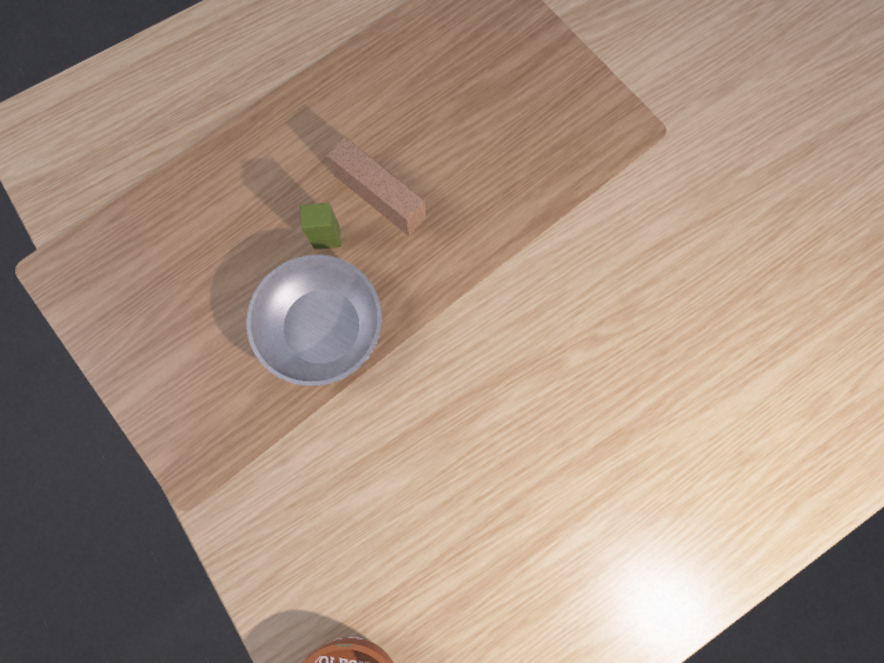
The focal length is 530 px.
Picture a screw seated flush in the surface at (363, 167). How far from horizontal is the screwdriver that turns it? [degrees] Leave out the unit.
90

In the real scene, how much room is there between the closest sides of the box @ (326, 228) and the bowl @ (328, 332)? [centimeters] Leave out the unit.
1.7

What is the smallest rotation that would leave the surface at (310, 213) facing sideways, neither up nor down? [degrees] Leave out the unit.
90

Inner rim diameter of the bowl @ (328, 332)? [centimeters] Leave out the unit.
10.4

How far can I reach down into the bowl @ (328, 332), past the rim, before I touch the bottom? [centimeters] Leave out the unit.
2.9

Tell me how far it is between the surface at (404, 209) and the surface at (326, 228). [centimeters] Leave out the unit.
6.7

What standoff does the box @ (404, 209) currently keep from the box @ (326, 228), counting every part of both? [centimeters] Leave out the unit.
3.4

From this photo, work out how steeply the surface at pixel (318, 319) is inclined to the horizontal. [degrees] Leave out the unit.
0

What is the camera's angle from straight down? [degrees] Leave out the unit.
12

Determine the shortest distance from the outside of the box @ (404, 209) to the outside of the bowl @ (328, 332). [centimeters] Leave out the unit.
5.8

